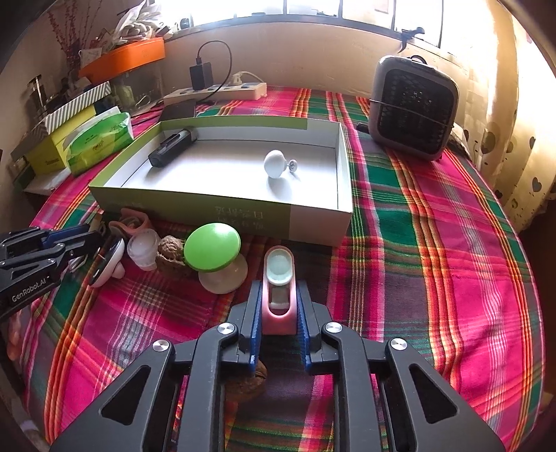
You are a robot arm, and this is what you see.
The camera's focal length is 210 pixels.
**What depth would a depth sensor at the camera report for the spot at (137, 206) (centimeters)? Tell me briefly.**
Estimated at 15.4 centimetres.

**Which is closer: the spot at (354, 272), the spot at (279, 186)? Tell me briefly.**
The spot at (354, 272), by the look of it.

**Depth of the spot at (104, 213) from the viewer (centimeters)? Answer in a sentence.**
That's 17.6 centimetres.

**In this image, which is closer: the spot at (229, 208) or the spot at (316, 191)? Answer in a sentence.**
That would be the spot at (229, 208).

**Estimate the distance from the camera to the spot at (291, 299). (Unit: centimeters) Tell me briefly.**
Depth: 10.7 centimetres.

